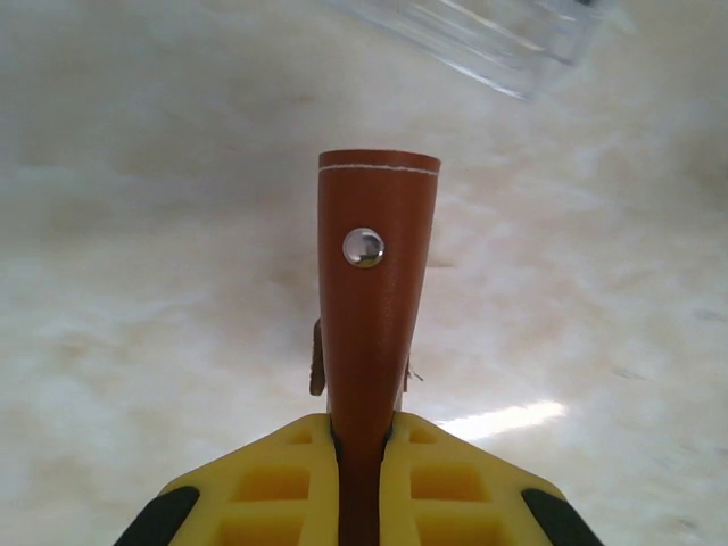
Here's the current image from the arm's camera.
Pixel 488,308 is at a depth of 207 millimetres.
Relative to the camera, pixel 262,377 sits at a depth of 198 millimetres.
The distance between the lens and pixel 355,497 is 85 millimetres.
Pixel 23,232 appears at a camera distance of 180 millimetres.
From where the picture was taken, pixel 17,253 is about 181 millimetres away.
